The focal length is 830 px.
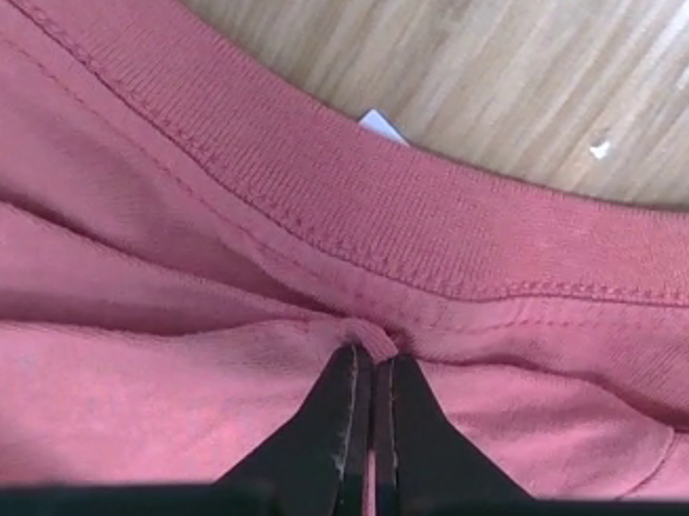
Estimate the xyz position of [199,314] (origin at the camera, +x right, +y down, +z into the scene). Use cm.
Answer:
(-2.7, 1.1, 15.8)

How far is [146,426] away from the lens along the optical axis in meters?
0.169

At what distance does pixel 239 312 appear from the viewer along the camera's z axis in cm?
15.6

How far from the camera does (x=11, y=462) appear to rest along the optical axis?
0.567 feet

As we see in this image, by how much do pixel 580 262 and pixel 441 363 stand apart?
32 millimetres

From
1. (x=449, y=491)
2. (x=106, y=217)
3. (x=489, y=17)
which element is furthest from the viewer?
(x=106, y=217)

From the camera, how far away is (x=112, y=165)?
0.150 metres

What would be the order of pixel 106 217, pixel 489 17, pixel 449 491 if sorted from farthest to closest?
pixel 106 217 > pixel 489 17 > pixel 449 491

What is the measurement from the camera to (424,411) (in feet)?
0.367

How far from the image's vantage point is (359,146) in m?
0.145

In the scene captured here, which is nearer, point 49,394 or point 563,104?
point 563,104

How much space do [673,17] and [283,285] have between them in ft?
0.268

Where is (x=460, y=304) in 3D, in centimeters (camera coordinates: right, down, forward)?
(2.1, 0.8, 15.0)

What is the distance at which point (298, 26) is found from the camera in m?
0.139

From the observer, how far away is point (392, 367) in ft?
0.449

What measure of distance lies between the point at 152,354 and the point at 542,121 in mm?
83

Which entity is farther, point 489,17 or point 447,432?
point 489,17

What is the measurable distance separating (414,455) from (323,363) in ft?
0.203

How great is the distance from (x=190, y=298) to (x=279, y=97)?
1.62 inches

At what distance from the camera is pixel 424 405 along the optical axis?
11.5cm

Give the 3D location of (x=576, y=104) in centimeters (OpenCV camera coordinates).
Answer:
(3.9, -2.6, 13.8)
